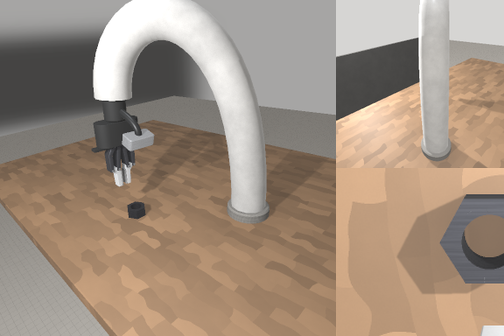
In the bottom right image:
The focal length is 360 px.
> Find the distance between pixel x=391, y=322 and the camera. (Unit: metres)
Roughly 0.197 m
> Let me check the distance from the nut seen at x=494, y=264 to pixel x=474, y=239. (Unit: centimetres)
Roughly 2.0 cm
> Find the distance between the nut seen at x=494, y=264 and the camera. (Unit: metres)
Roughly 0.164 m
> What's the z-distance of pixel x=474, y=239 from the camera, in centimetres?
Roughly 17.8 cm
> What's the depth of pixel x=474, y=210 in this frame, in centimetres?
Roughly 15.4 cm
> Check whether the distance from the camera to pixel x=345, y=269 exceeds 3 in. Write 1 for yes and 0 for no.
1
